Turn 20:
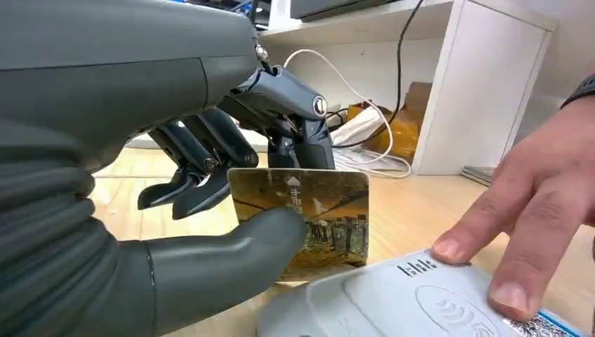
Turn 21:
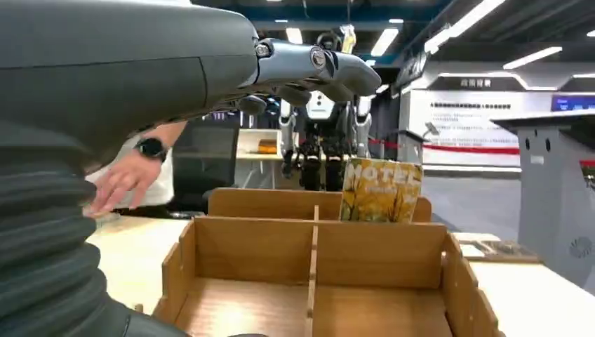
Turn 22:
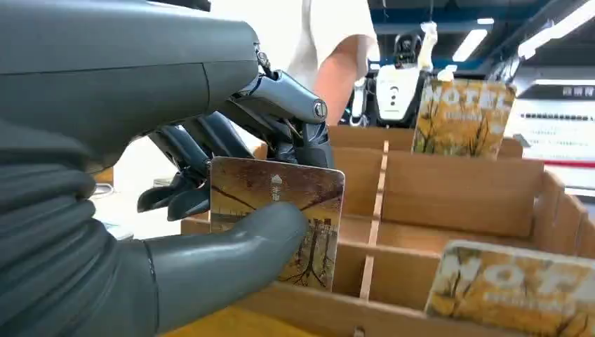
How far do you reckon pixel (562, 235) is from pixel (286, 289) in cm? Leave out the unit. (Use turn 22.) 12.9
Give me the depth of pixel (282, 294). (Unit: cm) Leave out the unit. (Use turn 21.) 20.7
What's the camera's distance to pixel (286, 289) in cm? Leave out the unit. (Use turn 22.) 11.3
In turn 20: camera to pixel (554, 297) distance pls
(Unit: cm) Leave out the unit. 20.2
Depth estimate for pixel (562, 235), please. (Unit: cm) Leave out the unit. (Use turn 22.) 13.7
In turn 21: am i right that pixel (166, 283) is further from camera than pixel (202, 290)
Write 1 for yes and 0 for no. 0
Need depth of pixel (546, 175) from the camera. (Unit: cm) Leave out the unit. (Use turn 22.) 16.1
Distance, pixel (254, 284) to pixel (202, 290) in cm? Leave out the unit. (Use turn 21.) 3.6
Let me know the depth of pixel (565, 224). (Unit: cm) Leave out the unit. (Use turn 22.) 13.6
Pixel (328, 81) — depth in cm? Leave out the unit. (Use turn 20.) 83.9
